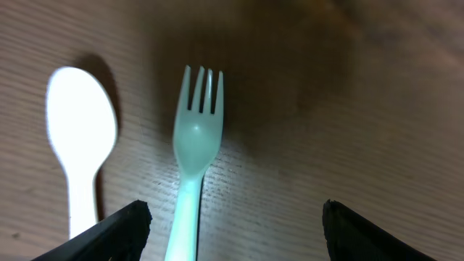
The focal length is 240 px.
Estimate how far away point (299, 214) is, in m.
0.146
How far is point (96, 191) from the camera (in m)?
0.138
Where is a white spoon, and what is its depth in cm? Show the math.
Pixel: (81, 117)
Edges: (56, 155), (114, 142)
Size in the image = √((114 - 56)² + (155 - 142)²) = 59 px
Real size ≈ 3.2 cm
Distance = focal length × real size / size in the image = 240 × 3.2 / 59 = 13.0 cm
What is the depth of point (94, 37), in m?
0.117
